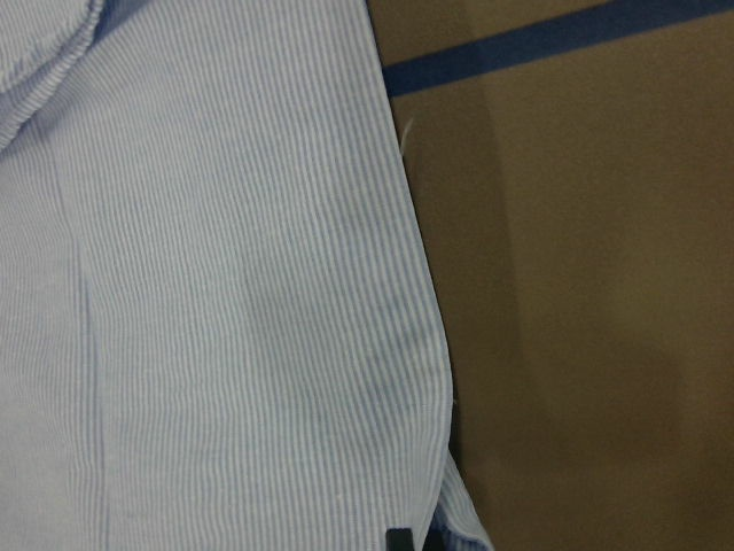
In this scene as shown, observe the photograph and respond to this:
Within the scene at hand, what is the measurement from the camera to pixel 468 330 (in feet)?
0.552

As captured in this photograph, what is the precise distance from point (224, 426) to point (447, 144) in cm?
13.3

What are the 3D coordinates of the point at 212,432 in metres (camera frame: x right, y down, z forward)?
(-0.061, 0.062, 0.206)

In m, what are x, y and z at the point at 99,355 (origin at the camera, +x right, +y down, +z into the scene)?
(-0.114, 0.034, 0.224)

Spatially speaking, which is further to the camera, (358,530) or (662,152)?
(358,530)

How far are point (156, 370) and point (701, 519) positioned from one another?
0.639 feet

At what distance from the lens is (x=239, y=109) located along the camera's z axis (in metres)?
0.186

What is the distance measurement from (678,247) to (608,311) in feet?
0.082

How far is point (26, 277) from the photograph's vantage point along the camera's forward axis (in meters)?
0.240

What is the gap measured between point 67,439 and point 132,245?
0.099m

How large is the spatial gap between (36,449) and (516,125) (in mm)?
254

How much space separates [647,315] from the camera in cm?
14.9

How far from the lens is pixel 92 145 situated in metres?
0.216

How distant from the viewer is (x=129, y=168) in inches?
8.25

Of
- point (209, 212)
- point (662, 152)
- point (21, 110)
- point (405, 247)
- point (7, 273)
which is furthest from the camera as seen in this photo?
point (7, 273)

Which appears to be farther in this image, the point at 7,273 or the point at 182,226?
the point at 7,273

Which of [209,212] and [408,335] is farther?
[209,212]

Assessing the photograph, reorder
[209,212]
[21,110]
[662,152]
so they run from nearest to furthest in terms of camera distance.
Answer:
[662,152], [209,212], [21,110]

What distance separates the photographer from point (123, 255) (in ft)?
0.703

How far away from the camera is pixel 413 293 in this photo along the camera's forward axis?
17.1cm

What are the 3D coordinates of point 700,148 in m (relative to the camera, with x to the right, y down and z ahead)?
(0.087, -0.033, 0.138)

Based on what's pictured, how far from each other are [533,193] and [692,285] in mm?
49

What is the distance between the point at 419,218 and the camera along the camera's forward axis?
0.169 meters
